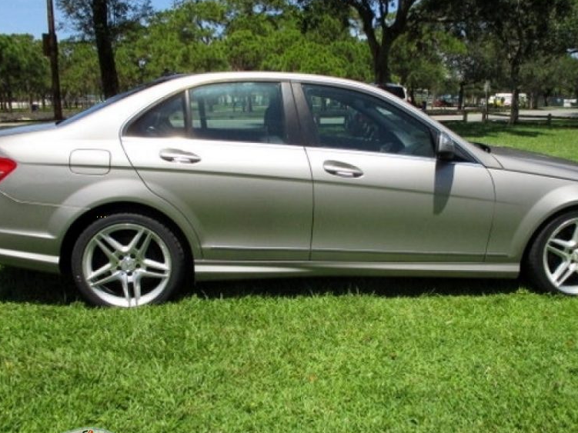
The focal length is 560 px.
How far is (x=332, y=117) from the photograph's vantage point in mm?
3971

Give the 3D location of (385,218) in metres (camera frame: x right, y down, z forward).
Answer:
(0.66, 0.01, 3.80)

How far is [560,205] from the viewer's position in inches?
153

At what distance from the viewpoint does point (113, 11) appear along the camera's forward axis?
1872cm

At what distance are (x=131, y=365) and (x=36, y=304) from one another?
1.24 metres

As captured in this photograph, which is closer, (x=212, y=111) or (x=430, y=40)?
(x=212, y=111)

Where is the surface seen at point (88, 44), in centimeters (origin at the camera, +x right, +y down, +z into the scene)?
(-706, -606, 2024)

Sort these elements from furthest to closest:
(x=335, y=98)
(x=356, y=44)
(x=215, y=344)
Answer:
(x=356, y=44)
(x=335, y=98)
(x=215, y=344)

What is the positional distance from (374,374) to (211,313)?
125cm

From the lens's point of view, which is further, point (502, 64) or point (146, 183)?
point (502, 64)

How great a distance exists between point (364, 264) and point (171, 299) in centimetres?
136

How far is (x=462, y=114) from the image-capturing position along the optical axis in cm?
4064

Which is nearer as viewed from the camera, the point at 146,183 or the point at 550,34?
the point at 146,183

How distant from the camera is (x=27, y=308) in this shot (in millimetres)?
3899

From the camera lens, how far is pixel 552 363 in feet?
10.1

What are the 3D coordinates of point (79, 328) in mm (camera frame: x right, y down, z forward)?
(-1303, 701, 3549)

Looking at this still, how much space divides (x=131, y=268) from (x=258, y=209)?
37.1 inches

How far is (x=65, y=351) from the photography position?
3268 mm

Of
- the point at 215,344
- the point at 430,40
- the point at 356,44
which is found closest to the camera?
the point at 215,344

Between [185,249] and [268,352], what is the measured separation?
102 cm

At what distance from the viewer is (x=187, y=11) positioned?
45.8 m

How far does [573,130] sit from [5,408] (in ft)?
91.9

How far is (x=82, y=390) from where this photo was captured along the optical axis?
2.88 meters
